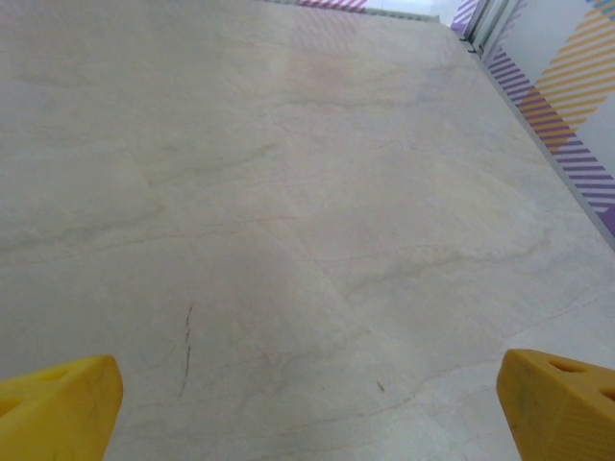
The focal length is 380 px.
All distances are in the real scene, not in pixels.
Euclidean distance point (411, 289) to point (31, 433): 7.6 inches
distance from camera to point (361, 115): 12.6 inches
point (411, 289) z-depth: 8.7 inches
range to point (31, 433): 2.6 inches
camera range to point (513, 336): 8.4 inches
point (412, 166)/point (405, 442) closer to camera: point (405, 442)
